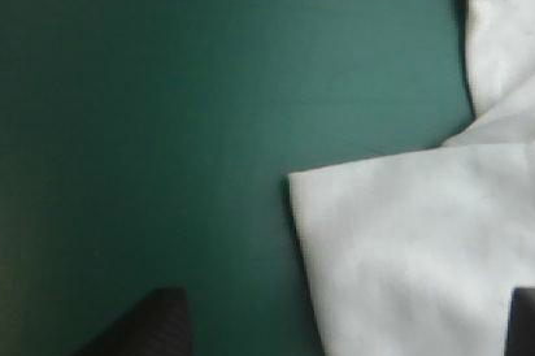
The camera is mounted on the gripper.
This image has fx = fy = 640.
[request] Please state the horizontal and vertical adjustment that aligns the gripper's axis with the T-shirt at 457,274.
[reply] 34 mm right; 33 mm down
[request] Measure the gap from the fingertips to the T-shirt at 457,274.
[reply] approx. 89 mm
